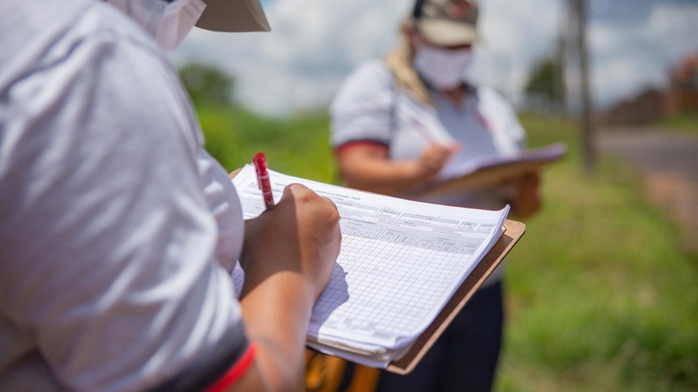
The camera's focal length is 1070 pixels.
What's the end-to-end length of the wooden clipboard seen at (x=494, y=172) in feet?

1.0 ft end to end.

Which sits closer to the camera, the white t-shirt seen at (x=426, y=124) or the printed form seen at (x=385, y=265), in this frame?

Going with the printed form.

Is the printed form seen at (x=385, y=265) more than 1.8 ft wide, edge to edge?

No.

